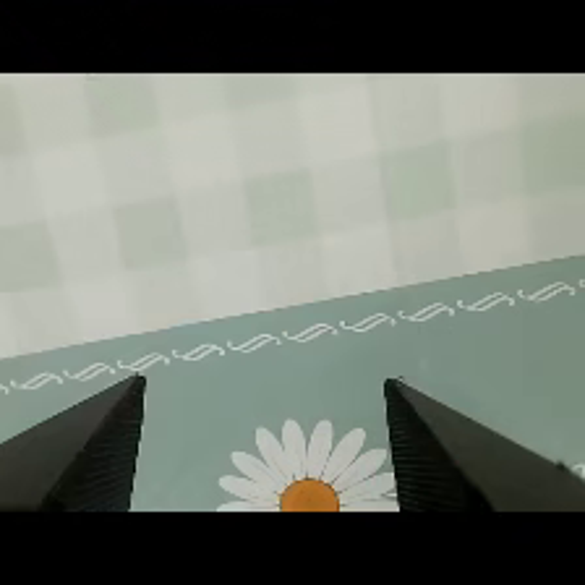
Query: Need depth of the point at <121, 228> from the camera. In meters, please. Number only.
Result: 0.370
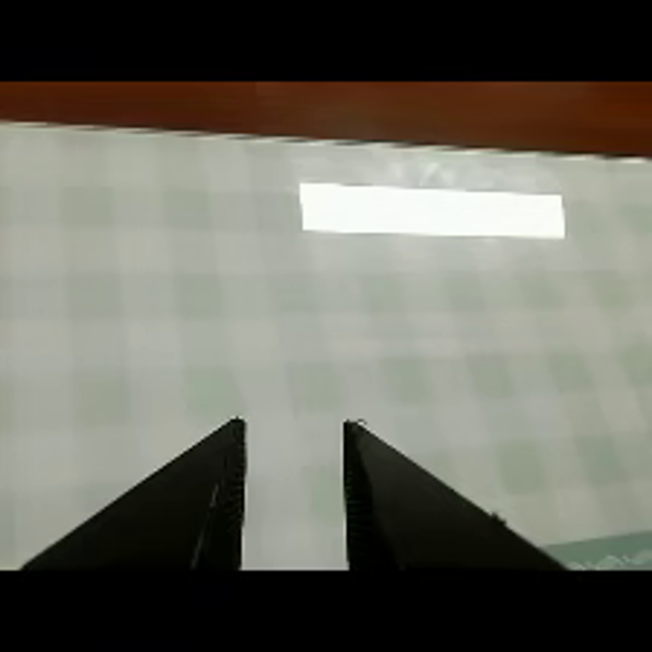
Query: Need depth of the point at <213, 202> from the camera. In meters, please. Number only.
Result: 0.573
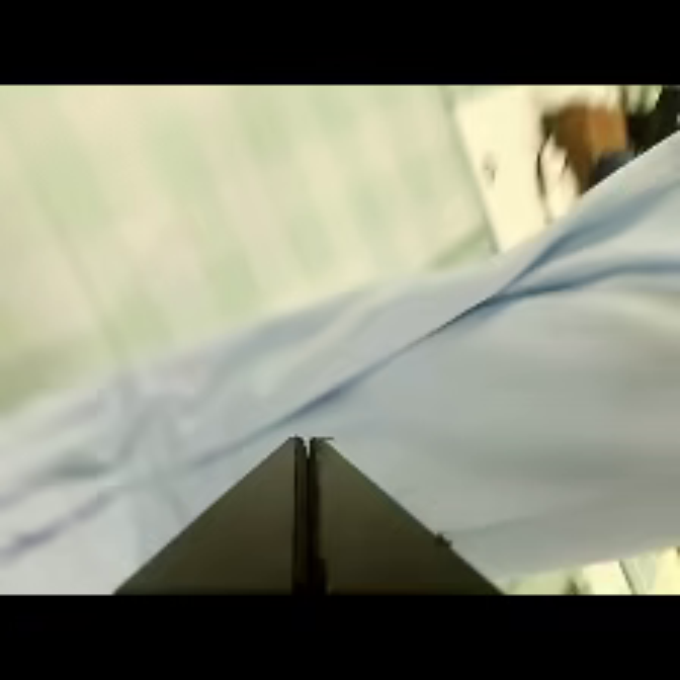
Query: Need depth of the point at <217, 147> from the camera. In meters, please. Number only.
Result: 0.429
